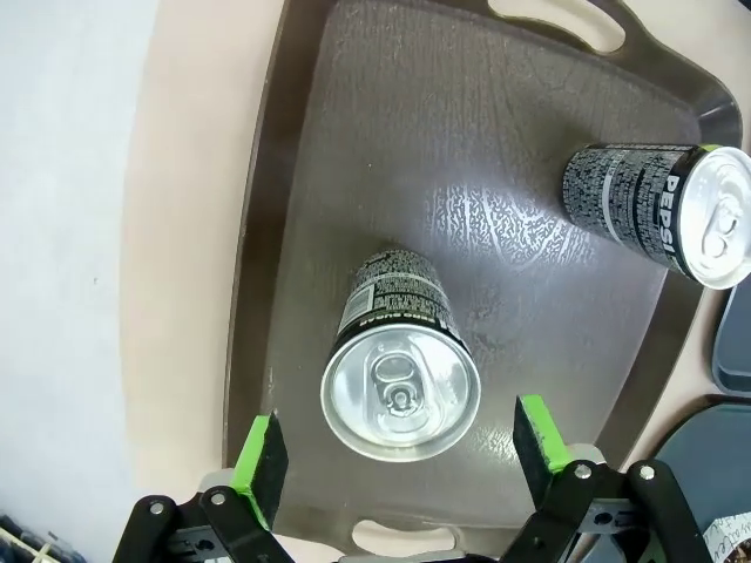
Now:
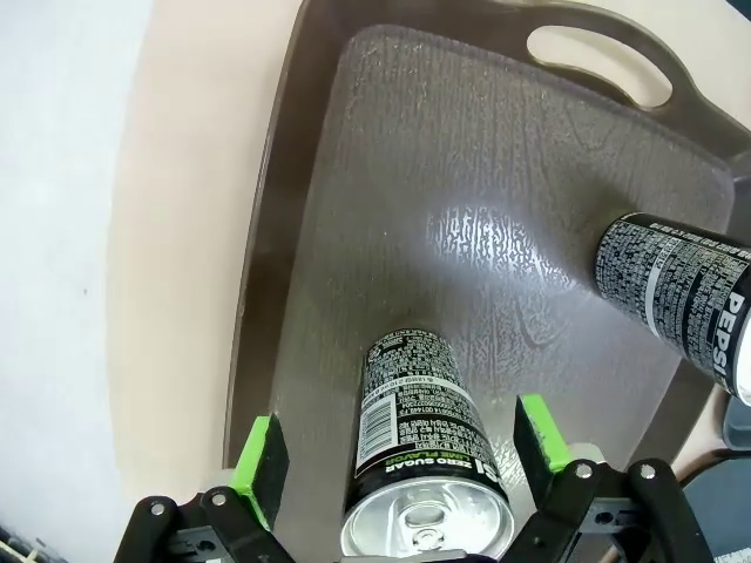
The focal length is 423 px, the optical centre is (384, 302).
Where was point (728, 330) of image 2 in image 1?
[668, 207]
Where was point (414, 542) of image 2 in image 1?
[388, 402]
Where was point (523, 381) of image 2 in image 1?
[503, 304]
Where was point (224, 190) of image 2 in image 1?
[229, 134]
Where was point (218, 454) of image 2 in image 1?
[221, 387]
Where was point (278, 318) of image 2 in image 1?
[276, 245]
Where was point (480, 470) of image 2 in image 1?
[443, 327]
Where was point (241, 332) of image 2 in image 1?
[242, 254]
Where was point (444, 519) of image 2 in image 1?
[413, 373]
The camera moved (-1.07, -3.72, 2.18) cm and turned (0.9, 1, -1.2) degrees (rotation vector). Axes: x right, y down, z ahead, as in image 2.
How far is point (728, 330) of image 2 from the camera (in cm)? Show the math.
In image 1: (668, 207)
Lens distortion: too large to triangulate
Depth ≈ 10.0 cm
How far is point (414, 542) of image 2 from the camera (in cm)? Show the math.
In image 1: (388, 402)
Lens distortion: too large to triangulate
Depth ≈ 11.0 cm
